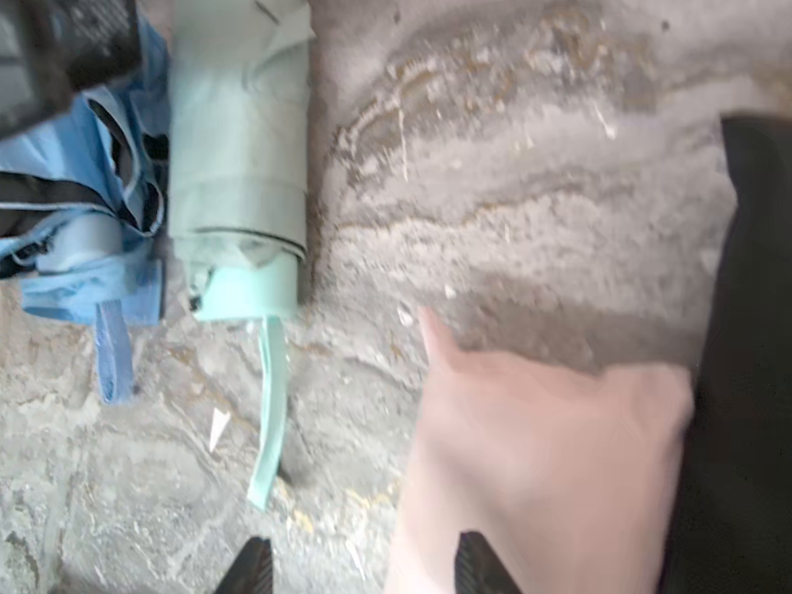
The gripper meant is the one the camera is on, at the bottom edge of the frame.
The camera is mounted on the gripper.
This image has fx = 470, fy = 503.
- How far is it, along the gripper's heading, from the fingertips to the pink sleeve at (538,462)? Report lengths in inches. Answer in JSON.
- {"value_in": 1.0}
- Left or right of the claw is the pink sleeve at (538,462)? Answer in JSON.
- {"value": "right"}
